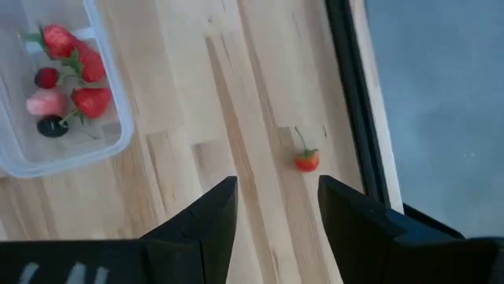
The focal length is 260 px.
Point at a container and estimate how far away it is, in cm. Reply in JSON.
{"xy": [35, 155], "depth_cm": 27.5}
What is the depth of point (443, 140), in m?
1.17
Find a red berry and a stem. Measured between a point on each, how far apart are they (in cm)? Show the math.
Red berry: pixel (46, 76), depth ≈ 26.0 cm
Stem: pixel (294, 126), depth ≈ 29.8 cm
Offset across the image ≈ 26.7 cm
Depth offset = 29.8 - 26.0 = 3.8 cm
Total distance = √(offset across the image² + depth offset²) = √(26.7² + 3.8²) = 27.0 cm
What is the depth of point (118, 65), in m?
0.28
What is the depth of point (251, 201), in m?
0.30
